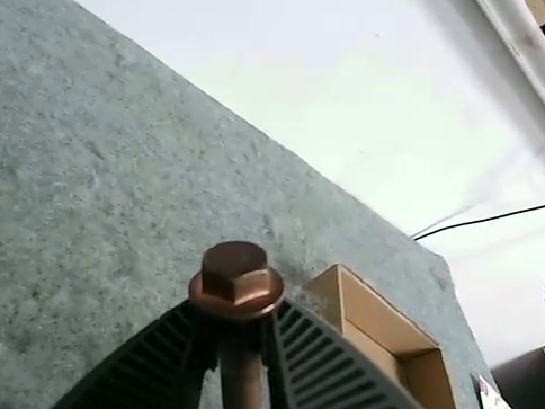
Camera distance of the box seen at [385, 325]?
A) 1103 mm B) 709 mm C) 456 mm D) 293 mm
C) 456 mm
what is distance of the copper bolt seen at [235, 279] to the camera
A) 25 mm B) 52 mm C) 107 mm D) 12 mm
C) 107 mm
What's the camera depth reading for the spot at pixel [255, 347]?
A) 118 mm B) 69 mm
A) 118 mm
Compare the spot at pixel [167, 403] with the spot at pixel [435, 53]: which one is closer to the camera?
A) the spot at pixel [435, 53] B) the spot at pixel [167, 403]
B) the spot at pixel [167, 403]
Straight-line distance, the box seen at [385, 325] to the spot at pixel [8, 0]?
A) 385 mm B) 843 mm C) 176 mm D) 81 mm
A) 385 mm
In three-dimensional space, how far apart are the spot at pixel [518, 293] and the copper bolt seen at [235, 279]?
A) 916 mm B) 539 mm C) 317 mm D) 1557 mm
A) 916 mm
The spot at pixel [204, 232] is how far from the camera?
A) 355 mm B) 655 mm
A) 355 mm
